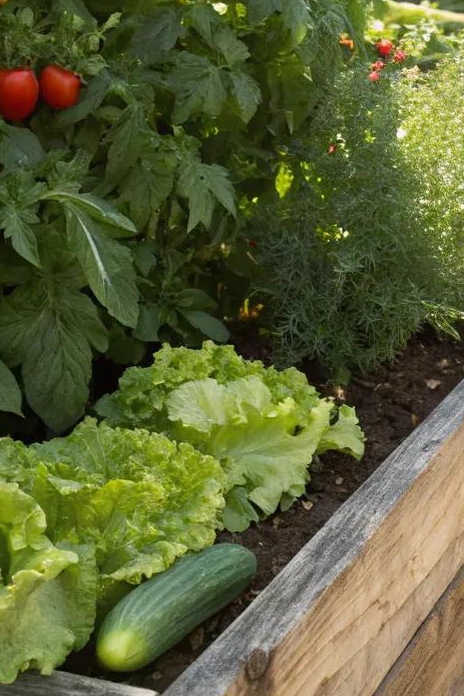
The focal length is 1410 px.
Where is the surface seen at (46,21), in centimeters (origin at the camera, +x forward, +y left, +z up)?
(216, 29, 50)

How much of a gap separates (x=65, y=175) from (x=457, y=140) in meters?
0.97

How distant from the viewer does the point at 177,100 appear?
2.23 metres

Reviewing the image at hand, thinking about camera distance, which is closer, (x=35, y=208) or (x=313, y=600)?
(x=313, y=600)

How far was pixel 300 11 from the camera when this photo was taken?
219 centimetres

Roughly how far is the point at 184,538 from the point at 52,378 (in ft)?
1.24

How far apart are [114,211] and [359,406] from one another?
71 centimetres

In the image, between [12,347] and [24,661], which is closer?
[24,661]

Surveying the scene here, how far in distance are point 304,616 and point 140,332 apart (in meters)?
0.78

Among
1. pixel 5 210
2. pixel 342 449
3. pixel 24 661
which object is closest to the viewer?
pixel 24 661

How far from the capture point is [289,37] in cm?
242

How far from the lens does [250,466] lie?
7.13 feet

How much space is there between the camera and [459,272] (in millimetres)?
2644

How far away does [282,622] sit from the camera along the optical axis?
65.6 inches

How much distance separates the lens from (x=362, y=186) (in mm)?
2560

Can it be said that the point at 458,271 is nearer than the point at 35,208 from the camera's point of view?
No

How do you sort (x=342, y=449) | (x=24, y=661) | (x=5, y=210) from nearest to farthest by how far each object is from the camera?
(x=24, y=661)
(x=5, y=210)
(x=342, y=449)

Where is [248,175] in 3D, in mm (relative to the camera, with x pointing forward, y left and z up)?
(2681, -30, 331)

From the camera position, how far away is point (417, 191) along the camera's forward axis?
2.58 m

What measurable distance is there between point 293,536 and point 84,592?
456 millimetres

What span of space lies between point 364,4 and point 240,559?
1250mm

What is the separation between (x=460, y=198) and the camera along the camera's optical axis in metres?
2.68

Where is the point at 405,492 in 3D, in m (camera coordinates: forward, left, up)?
(1.97, -0.24, -0.20)
